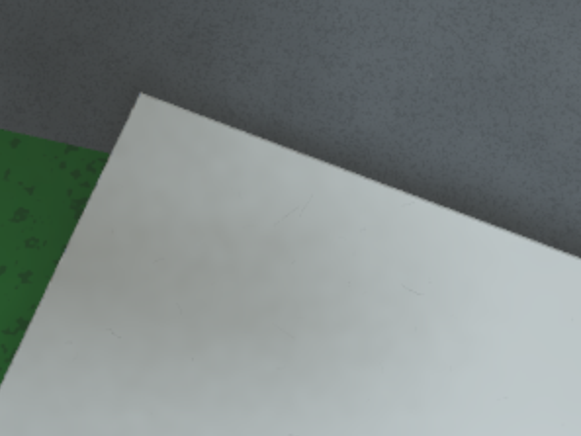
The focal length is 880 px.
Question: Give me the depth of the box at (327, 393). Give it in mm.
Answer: Estimated at 245 millimeters.

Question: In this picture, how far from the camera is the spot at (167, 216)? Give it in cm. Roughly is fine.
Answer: About 26 centimeters from the camera.

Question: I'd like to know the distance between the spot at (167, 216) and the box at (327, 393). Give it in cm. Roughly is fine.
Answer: Approximately 7 centimeters.

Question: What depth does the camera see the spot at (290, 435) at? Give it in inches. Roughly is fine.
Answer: It's roughly 10 inches from the lens.

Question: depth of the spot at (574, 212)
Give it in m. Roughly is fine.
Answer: The spot at (574, 212) sits about 0.33 meters away.

